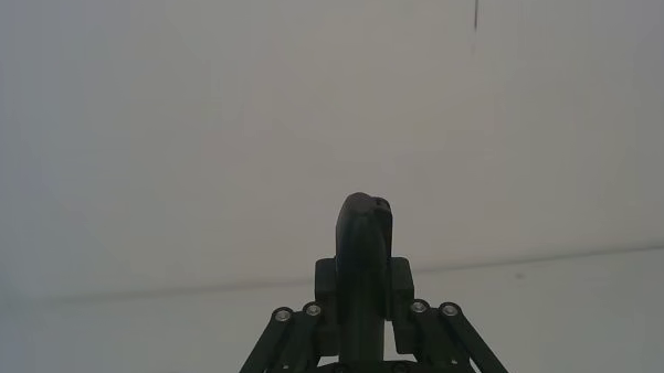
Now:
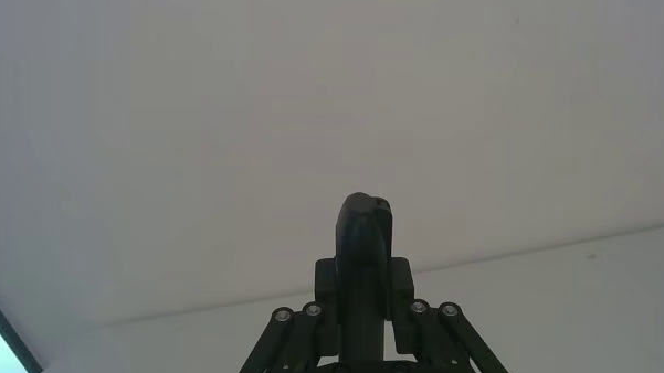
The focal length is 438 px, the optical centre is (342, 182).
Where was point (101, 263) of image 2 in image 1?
[44, 239]
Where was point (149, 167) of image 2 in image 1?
[109, 147]
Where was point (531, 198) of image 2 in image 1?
[468, 216]
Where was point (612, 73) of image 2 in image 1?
[546, 109]
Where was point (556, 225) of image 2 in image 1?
[488, 245]
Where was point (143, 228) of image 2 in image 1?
[93, 208]
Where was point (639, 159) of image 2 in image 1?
[564, 190]
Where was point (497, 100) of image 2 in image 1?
[444, 122]
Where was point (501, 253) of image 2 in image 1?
[436, 266]
